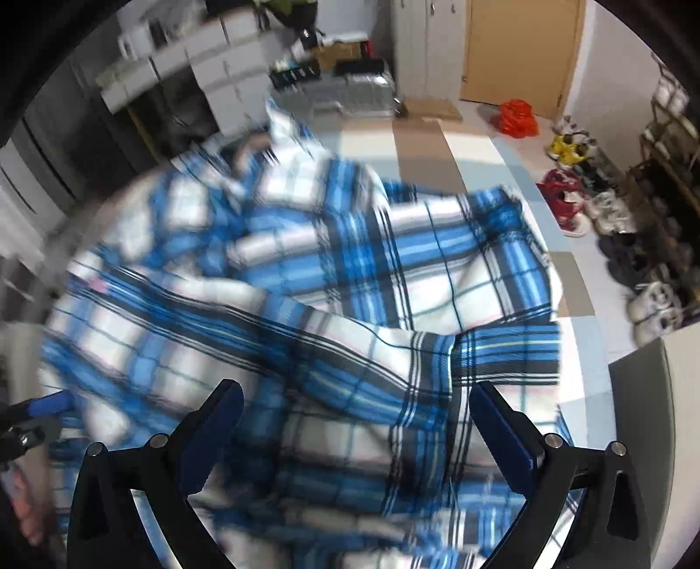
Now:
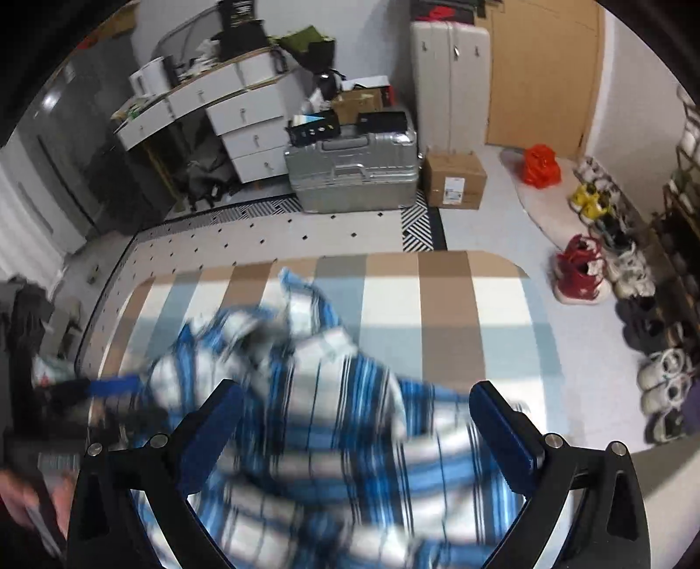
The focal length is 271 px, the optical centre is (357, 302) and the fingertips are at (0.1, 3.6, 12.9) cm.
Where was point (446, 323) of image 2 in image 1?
[421, 155]
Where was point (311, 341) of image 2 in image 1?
[291, 144]
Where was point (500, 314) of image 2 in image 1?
[476, 154]
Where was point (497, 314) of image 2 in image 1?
[472, 153]
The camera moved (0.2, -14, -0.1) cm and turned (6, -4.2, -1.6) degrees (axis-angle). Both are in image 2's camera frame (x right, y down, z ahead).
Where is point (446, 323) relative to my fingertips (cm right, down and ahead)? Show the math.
Match in image 1: (421, 155)
Lens distortion: too large to triangulate
Estimated depth ≈ 24.7 cm
Right of the camera ≈ 8.4 cm
Down from the camera ≈ 1.9 cm
From the fingertips = (right, down, depth) − fingertips = (8.4, 1.9, 24.7) − (0.1, 3.6, 12.9) = (8.3, -1.7, 11.8) cm
If I closed now, would that point be between the fingertips? no
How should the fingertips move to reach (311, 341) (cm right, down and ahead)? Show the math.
Match in image 1: (291, 144)
Lens distortion: too large to triangulate
Estimated depth ≈ 21.2 cm
Right of the camera = (x − centre x) × depth ÷ focal length = (311 − 357) × 21.2 ÷ 271 = -3.6 cm
Down from the camera = (y − centre y) × depth ÷ focal length = (341 − 302) × 21.2 ÷ 271 = 3.1 cm
From the fingertips = (right, down, depth) − fingertips = (-3.6, 3.1, 21.2) − (0.1, 3.6, 12.9) = (-3.7, -0.5, 8.3) cm
If I closed now, would that point be between the fingertips? no
